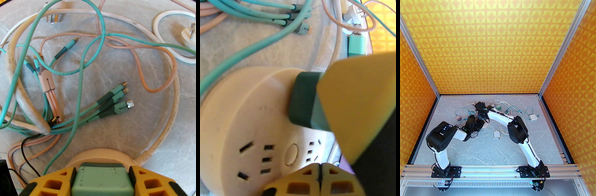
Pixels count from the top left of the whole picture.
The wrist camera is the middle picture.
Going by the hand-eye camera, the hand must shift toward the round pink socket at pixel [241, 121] up.
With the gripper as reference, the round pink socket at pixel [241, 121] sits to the left.
